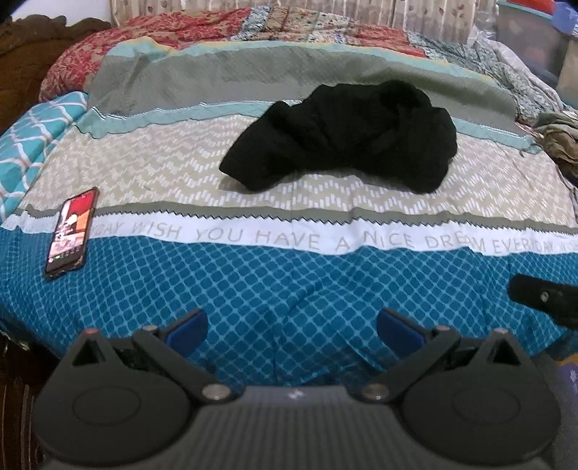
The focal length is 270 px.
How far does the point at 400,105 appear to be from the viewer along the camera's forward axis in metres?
0.304

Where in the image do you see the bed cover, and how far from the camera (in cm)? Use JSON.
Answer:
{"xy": [252, 289], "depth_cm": 23.4}

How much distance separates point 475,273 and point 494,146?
40.5 cm

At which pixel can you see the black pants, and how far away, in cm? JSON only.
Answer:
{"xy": [346, 135], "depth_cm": 31.7}

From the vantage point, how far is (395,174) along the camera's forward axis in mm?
324

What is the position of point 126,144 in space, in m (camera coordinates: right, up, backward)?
(-0.344, 0.210, -0.440)

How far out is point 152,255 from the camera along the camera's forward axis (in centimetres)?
25.5

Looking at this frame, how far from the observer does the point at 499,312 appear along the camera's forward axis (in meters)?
0.214

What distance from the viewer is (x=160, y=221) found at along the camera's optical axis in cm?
28.6

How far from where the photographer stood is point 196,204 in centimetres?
31.1

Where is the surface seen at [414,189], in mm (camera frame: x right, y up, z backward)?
(158, 77, -329)

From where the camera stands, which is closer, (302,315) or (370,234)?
(302,315)

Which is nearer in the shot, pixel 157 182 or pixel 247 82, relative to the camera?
pixel 157 182

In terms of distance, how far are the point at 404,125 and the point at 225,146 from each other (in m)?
0.269

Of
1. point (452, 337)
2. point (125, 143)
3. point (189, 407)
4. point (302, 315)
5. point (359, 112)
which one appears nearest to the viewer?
point (189, 407)

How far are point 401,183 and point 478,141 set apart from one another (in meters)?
0.302

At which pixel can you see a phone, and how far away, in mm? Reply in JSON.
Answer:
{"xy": [72, 233], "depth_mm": 275}

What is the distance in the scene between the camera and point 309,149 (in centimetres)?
33.0

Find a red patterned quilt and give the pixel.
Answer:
(158, 28)

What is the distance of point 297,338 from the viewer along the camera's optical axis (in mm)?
209

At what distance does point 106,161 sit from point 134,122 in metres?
0.179
